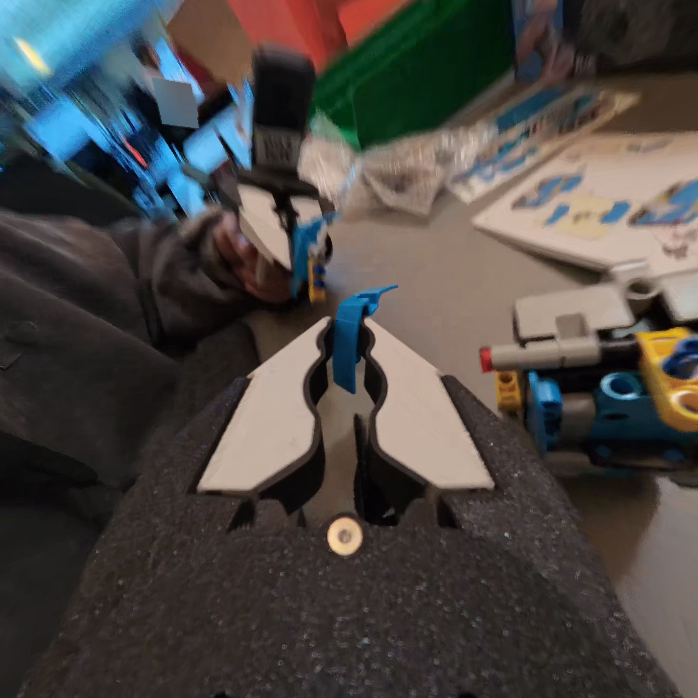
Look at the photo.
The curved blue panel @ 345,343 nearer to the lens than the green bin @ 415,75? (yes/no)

Yes.

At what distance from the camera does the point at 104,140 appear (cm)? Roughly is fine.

370

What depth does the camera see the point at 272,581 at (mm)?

46

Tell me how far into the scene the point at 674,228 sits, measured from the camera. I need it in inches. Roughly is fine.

7

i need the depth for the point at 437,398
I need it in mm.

86

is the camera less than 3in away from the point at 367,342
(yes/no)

No.

